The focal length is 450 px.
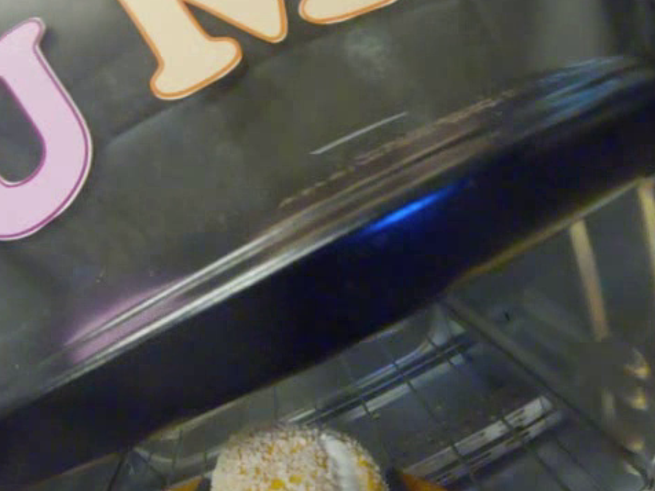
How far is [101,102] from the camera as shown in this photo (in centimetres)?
48.7

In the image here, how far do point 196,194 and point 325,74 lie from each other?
0.230 m

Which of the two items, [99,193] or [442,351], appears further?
[99,193]

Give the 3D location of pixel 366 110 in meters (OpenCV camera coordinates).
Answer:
(0.049, -0.192, 0.533)

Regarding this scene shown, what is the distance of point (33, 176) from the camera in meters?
0.498

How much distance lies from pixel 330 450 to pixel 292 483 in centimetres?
1.7

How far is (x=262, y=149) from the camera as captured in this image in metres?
0.530

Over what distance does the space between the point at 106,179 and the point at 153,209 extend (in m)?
0.077

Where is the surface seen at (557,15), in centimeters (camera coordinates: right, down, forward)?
(34.3, -40.8, 52.4)

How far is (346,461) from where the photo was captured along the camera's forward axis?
4.57 inches

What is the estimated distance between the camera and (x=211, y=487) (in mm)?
113

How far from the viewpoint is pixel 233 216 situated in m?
0.548

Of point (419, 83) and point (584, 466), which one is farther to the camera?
point (419, 83)

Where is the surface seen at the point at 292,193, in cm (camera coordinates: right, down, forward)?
(-4.2, -7.4, 54.9)

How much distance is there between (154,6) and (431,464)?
1.988ft

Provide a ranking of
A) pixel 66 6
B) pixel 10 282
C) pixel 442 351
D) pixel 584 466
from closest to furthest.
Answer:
pixel 584 466 < pixel 442 351 < pixel 66 6 < pixel 10 282

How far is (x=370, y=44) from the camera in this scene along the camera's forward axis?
0.512 m

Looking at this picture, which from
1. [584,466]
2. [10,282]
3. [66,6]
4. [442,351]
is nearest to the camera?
[584,466]

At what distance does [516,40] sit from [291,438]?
635 mm

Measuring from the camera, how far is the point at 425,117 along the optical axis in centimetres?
54.5

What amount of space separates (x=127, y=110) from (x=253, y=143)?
0.545ft

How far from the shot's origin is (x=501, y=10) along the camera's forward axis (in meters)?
0.516

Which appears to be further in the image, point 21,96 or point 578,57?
point 578,57
